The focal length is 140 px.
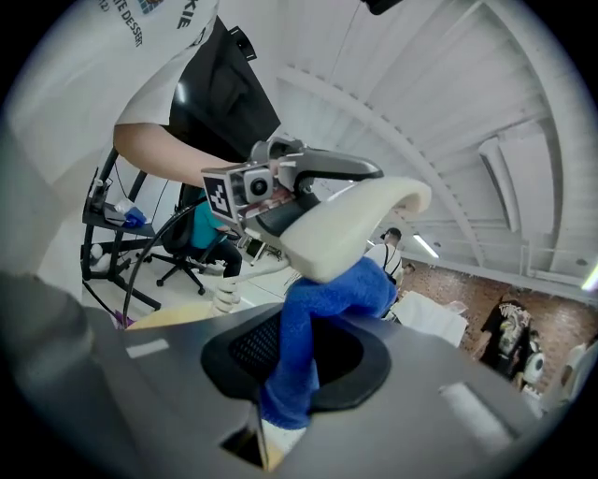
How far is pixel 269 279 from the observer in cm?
266.6

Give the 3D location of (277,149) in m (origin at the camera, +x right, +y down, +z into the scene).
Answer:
(-0.028, -0.107, 0.158)

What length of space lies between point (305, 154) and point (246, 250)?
3.503m

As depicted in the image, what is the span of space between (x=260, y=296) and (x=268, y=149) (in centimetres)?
209.0

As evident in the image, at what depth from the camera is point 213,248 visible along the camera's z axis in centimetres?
115.2

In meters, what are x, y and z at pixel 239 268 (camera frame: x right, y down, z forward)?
(-0.655, 0.364, 1.463)

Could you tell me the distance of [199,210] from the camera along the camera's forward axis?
3.080ft

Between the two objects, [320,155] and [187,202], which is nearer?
[320,155]

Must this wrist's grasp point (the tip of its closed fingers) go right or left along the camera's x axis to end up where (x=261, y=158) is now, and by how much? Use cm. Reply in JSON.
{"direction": "left", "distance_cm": 3.5}

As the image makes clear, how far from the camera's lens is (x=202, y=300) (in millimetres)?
1176

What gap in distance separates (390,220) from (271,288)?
3.876 m

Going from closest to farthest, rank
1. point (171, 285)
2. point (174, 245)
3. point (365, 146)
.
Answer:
point (174, 245) < point (171, 285) < point (365, 146)

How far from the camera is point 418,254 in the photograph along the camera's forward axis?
415.3 centimetres

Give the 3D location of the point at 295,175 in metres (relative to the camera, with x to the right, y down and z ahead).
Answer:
(-0.004, -0.067, 0.150)

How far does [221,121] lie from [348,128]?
2139 mm

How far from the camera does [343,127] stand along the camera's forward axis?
199.0cm

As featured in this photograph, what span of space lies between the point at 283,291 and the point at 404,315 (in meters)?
2.101

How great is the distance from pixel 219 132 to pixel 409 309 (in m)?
1.539

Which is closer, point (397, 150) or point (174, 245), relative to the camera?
point (174, 245)

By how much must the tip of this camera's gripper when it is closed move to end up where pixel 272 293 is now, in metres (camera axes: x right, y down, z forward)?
(-0.431, 0.880, 2.073)

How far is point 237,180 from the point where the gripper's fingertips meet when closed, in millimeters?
116

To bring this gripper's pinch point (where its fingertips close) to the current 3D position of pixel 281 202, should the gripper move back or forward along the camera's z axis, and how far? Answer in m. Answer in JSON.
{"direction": "forward", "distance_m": 0.051}

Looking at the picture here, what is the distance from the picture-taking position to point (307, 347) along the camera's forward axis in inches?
2.92

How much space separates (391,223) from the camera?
3.952 metres

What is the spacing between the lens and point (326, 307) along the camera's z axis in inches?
3.09

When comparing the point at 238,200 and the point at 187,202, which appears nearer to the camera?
the point at 238,200

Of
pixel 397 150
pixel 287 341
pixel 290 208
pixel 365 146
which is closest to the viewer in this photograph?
pixel 287 341
